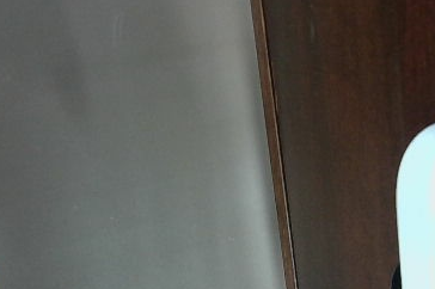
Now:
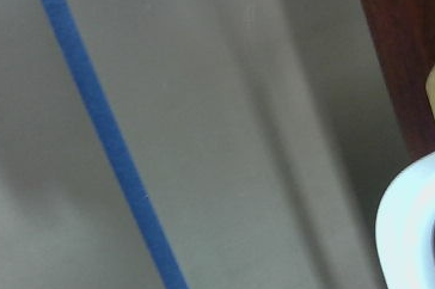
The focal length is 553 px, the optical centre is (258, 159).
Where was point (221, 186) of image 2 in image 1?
[53, 196]
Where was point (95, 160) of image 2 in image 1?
out of view
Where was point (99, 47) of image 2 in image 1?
out of view
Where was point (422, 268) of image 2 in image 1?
moved
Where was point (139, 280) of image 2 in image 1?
out of view
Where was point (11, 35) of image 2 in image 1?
out of view
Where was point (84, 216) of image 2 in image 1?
out of view
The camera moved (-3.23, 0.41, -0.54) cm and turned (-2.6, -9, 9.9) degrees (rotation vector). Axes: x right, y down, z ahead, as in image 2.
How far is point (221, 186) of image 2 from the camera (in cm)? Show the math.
Match in image 1: (53, 196)
Lens distortion: small
With the camera's turn undone = (53, 196) rotated by (2.6, 9, -9.9) degrees = (154, 196)
Shift in x = 154 - 221 = -67 px
Pixels from centre = 154 - 258 = -104 px
Depth = (focal length * move right - pixels from centre * move ahead) / shift = (553 * (-3.23) - (-104) * (-0.54)) / (-67) = (-1786.19 - 56.16) / (-67) = -1842.35 / (-67) = 27.5 cm
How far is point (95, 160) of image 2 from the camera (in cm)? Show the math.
Match in image 1: out of view, so can't triangulate
Depth by eye: about 25.6 cm
